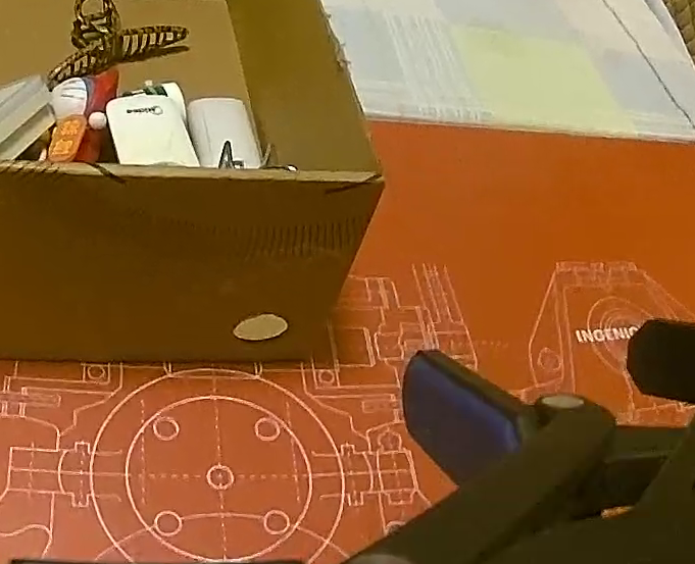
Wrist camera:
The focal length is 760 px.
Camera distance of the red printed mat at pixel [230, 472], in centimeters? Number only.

33.6

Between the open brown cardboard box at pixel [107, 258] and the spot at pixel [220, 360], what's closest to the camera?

open brown cardboard box at pixel [107, 258]

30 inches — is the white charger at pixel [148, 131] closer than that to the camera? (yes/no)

Yes.

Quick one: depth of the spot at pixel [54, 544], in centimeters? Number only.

29.0

